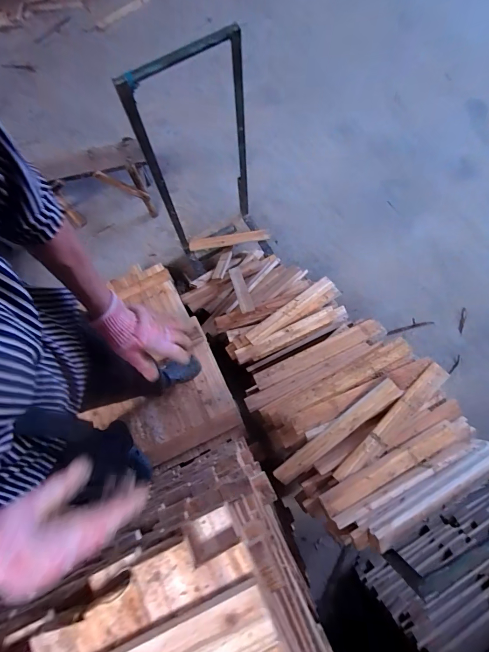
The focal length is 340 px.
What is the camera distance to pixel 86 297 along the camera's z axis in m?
0.455

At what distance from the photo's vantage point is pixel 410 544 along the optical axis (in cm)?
167.8

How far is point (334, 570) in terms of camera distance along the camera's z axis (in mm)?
1787

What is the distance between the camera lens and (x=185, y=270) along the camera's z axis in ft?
7.171

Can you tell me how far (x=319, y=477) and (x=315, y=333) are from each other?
0.653m

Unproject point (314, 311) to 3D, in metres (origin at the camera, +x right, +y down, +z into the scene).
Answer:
(0.325, -0.066, 1.555)

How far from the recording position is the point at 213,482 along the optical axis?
28.89 inches

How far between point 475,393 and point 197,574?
2334 mm

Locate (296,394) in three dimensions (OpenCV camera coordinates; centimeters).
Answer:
(18.2, 24.3, 118.7)

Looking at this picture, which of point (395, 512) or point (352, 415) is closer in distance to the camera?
point (395, 512)

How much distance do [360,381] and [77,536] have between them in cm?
98.7

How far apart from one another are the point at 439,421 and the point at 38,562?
3.682 feet

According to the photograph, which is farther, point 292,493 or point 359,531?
point 292,493

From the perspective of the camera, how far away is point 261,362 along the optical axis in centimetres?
151.2

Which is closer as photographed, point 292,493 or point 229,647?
point 229,647

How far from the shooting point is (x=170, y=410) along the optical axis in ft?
4.048

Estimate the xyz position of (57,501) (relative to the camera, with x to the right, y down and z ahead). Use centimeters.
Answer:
(-18.0, 16.9, 32.4)

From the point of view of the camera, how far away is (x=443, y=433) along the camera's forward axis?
1062mm

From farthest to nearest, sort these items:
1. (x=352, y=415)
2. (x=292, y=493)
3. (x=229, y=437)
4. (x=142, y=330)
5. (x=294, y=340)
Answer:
1. (x=292, y=493)
2. (x=294, y=340)
3. (x=229, y=437)
4. (x=352, y=415)
5. (x=142, y=330)

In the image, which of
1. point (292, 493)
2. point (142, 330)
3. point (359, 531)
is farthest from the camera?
point (292, 493)

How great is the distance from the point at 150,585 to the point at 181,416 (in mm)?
863

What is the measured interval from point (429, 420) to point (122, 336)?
1.015 meters

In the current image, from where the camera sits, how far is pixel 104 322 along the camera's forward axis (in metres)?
0.481
